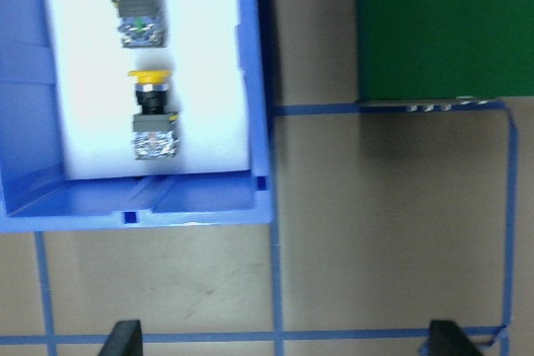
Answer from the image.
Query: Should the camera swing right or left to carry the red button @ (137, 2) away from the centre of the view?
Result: right
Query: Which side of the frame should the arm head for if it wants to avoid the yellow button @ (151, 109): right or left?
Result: right
